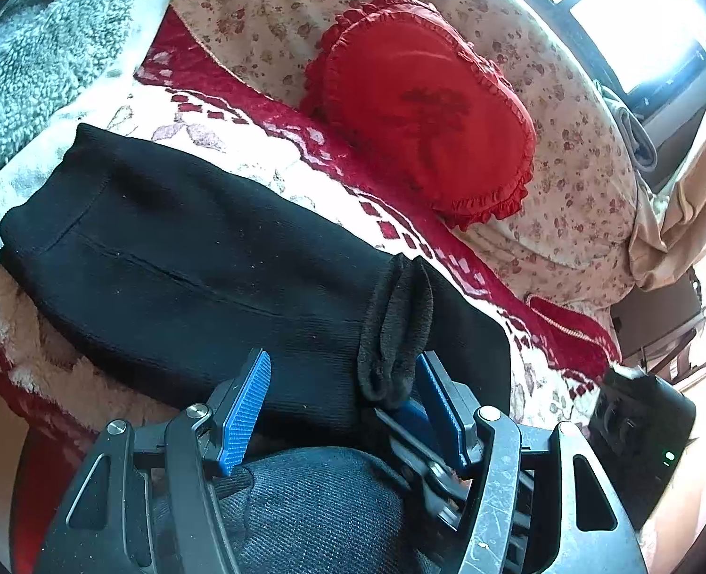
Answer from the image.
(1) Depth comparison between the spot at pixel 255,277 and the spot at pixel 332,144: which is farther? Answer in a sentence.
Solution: Seen from the camera, of the spot at pixel 255,277 and the spot at pixel 332,144 the further one is the spot at pixel 332,144.
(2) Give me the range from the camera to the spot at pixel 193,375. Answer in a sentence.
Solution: Relative to the camera, the spot at pixel 193,375 sits at a depth of 122 millimeters.
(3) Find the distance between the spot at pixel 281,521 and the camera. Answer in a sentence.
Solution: The spot at pixel 281,521 appears at a camera distance of 83 millimeters.
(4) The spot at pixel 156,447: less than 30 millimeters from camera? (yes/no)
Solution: no
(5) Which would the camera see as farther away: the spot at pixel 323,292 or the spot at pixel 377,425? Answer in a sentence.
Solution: Of the spot at pixel 323,292 and the spot at pixel 377,425, the more distant from the viewpoint is the spot at pixel 323,292.
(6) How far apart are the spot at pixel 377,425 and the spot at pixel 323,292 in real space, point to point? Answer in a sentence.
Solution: Between the spot at pixel 377,425 and the spot at pixel 323,292, the distance is 88 millimeters.
